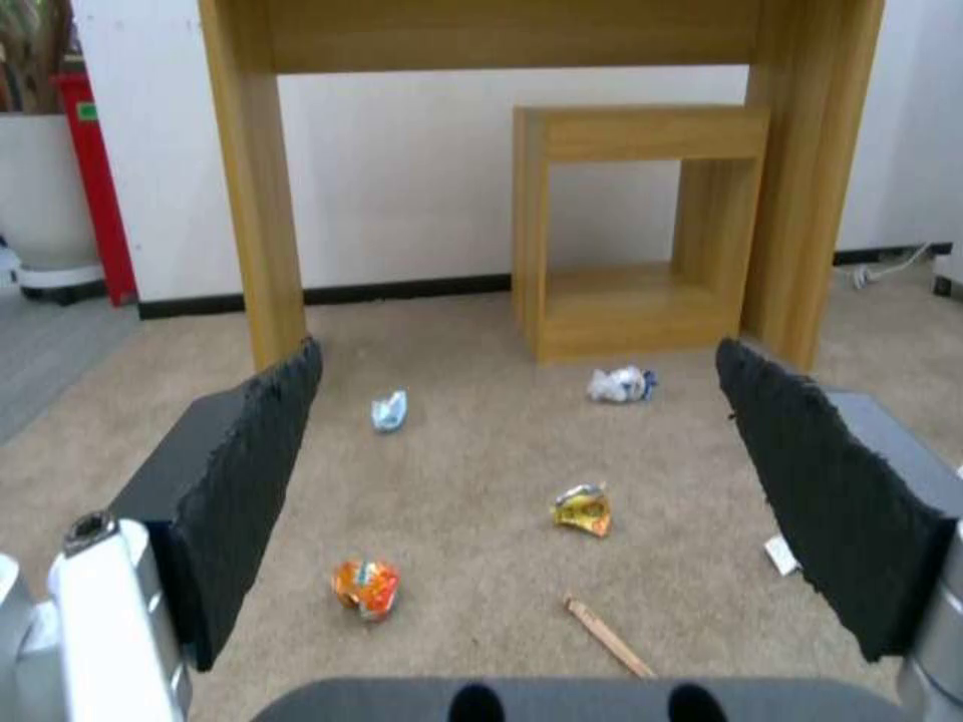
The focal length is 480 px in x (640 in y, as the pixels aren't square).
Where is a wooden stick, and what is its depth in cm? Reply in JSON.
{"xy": [600, 630], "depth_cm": 64.4}
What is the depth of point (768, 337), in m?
1.31
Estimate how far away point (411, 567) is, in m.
0.75
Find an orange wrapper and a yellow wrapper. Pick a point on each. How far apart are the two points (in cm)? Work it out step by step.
Orange wrapper: pixel (366, 585), depth ~ 68.0 cm
Yellow wrapper: pixel (580, 507), depth ~ 79.5 cm
Offset across the image ~ 33.0 cm
Depth offset = 79.5 - 68.0 = 11.5 cm
Straight-line distance = sqrt(offset across the image**2 + depth offset**2) = sqrt(33.0**2 + 11.5**2) = 34.9 cm
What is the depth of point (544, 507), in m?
0.85
